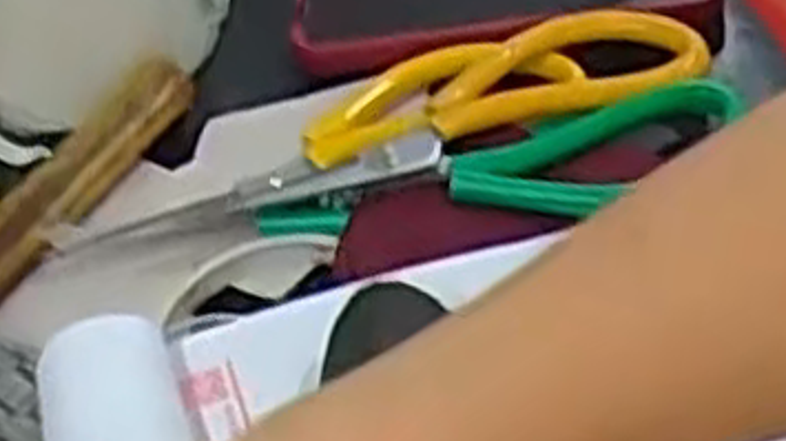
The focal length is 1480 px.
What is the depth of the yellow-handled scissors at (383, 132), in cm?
51.6
